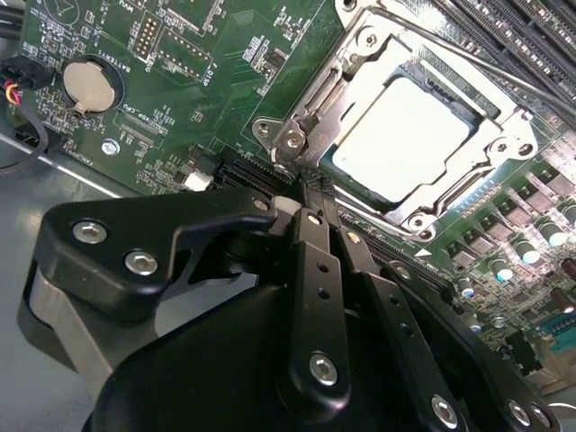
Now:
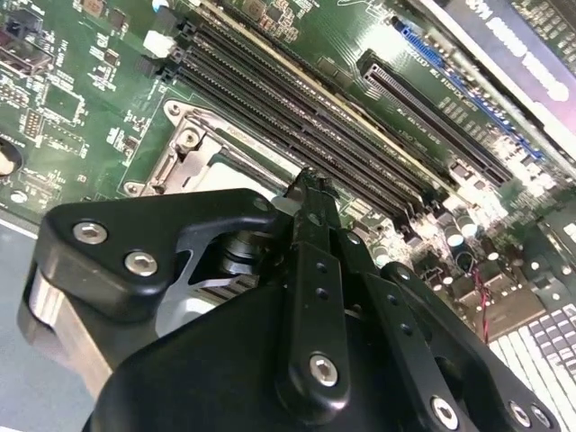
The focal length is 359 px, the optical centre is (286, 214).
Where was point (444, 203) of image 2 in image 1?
out of view
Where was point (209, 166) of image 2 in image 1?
[385, 85]
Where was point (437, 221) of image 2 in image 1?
out of view
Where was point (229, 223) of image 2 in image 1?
on the gripper
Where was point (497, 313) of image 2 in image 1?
out of view
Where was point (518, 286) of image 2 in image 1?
out of view
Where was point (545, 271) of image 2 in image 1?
out of view
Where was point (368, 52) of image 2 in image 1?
out of view
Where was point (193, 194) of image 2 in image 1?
on the gripper
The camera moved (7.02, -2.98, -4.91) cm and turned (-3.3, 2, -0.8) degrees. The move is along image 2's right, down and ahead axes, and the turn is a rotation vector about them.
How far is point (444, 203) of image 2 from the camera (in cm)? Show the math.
Same point in image 1: out of view, so can't triangulate
Depth ~ 17.7 cm
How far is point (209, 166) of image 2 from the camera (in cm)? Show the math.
Same point in image 1: (385, 85)
Lens distortion: small
Without the rotation = (385, 85) rotated by (3.3, -2, 0.8) degrees = (376, 64)
Disparity in x = 376 - 209 = 167 px
Pixels from centre = 376 - 286 = 90 px
Depth = (focal length * move right - pixels from centre * move ahead) / disparity = (359 * 7.02 - 90 * (-4.91)) / 167 = (2520.18 - (-441.9)) / 167 = 2962.08 / 167 = 17.7 cm
